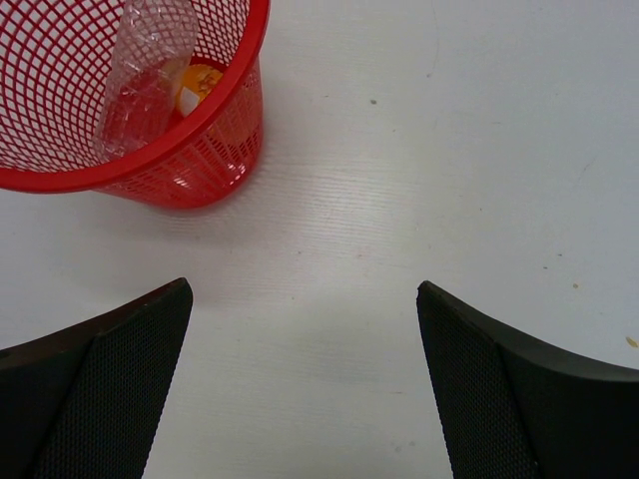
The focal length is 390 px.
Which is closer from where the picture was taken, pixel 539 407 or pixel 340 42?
pixel 539 407

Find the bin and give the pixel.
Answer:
(151, 176)

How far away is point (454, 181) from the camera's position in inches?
17.14

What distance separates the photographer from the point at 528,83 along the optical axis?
44.8cm

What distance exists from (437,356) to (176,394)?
1.202 feet

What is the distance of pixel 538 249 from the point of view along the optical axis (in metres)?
0.422

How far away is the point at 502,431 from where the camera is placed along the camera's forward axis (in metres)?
0.082

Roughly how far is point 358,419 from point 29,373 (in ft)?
1.260

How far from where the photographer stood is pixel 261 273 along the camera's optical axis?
428mm

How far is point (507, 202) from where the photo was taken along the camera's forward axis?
0.430 meters

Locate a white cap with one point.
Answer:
(190, 100)

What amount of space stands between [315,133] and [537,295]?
0.302m

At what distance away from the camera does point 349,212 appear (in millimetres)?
434

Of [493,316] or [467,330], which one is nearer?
[467,330]

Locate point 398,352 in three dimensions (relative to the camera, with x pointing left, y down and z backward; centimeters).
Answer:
(-8.3, 11.3, -41.2)

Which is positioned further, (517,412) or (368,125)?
(368,125)

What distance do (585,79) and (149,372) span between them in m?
0.540

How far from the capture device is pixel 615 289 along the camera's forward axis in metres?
0.414

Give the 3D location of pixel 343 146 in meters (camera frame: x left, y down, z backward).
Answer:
(-0.027, -0.113, -0.445)
